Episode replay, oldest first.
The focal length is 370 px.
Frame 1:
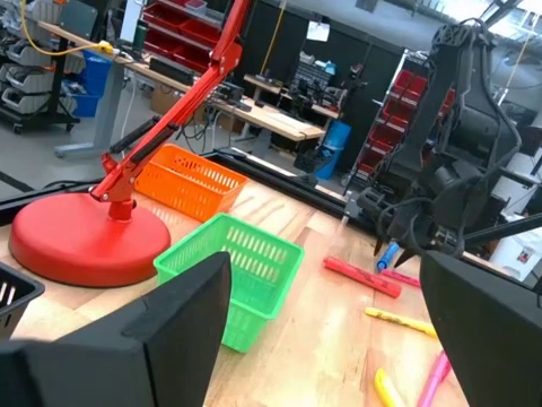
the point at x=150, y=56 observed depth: 2.46 m
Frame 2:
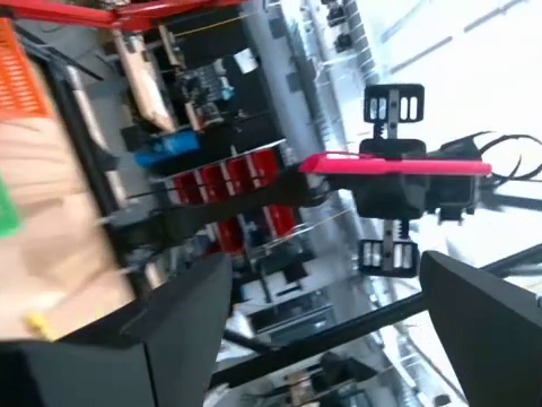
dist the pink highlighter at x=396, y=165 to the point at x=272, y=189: 0.46 m
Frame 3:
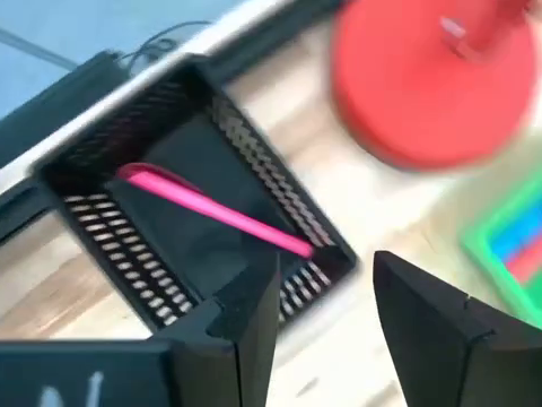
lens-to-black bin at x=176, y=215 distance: 0.25 m
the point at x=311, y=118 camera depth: 0.26 m
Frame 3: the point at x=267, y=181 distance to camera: 0.24 m
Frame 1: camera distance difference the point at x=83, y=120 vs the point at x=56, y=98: 0.55 m
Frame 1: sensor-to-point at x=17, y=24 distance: 2.55 m
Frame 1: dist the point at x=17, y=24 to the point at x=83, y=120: 1.06 m
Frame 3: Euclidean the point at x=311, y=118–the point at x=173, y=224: 0.12 m
